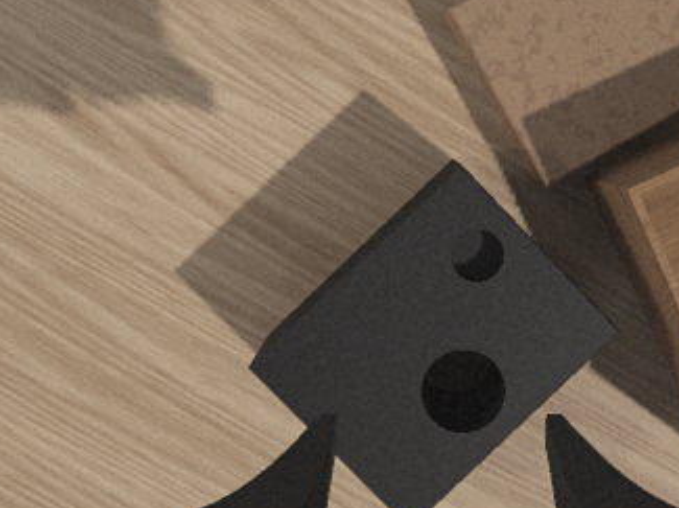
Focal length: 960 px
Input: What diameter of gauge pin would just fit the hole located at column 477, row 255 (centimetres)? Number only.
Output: 1.3
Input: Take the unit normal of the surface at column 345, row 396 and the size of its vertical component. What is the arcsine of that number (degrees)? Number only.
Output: 90
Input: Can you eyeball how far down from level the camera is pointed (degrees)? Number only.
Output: 81
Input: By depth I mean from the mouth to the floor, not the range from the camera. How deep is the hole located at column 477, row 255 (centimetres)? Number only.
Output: 0.7
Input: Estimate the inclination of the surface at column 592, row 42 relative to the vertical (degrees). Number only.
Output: 90
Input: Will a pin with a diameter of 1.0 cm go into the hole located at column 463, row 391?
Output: yes
